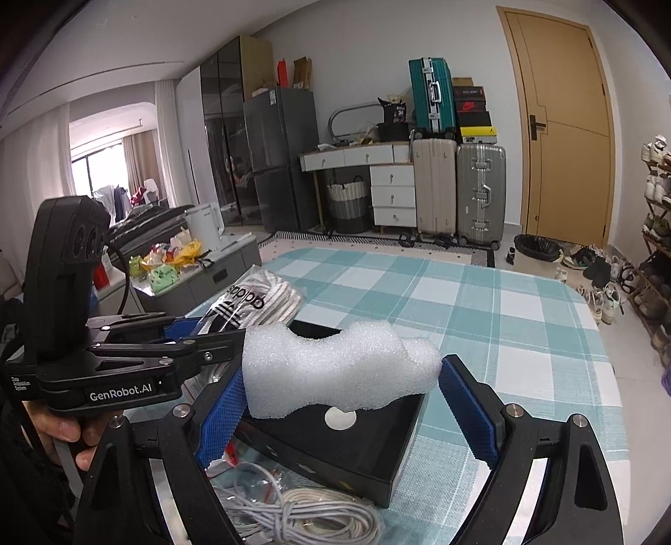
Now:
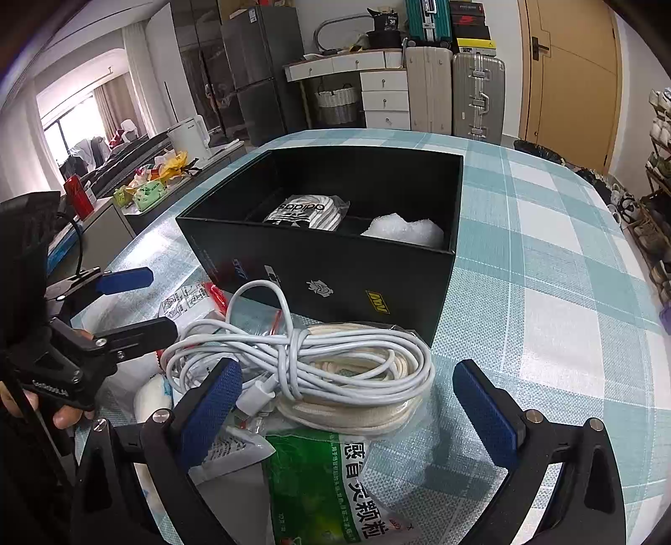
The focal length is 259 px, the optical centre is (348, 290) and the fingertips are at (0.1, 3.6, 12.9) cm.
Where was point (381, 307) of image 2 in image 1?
[348, 487]
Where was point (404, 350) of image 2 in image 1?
[360, 518]
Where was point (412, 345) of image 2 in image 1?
[367, 514]
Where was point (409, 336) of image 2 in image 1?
[366, 507]
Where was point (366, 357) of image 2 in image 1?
[334, 520]
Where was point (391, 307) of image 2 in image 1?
[355, 488]
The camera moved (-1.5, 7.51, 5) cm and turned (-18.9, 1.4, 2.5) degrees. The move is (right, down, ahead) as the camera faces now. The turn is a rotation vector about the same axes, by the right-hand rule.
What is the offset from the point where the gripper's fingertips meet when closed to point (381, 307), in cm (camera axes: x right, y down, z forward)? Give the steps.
In image 1: (348, 487)
Lens distortion: too large to triangulate
Estimated depth ≈ 12.9 cm
Right of the camera = (x − centre x) × depth / focal length = (381 − 348) × 12.9 / 259 = 1.6 cm
Down from the camera = (y − centre y) × depth / focal length = (307 − 290) × 12.9 / 259 = 0.8 cm
Offset = (right, down, depth) − fingertips = (1.6, 0.8, 12.9) − (0.1, 3.6, 12.9) = (1.5, -2.8, 0.0) cm
Between the fingers? no
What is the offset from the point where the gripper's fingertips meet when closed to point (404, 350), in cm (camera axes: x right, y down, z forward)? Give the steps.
In image 1: (360, 518)
Lens distortion: too large to triangulate
Estimated depth ≈ 11.2 cm
Right of the camera = (x − centre x) × depth / focal length = (404 − 348) × 11.2 / 259 = 2.4 cm
Down from the camera = (y − centre y) × depth / focal length = (350 − 290) × 11.2 / 259 = 2.6 cm
Offset = (right, down, depth) − fingertips = (2.4, 2.6, 11.2) − (0.1, 3.6, 12.9) = (2.3, -1.0, -1.7) cm
Between the fingers? maybe
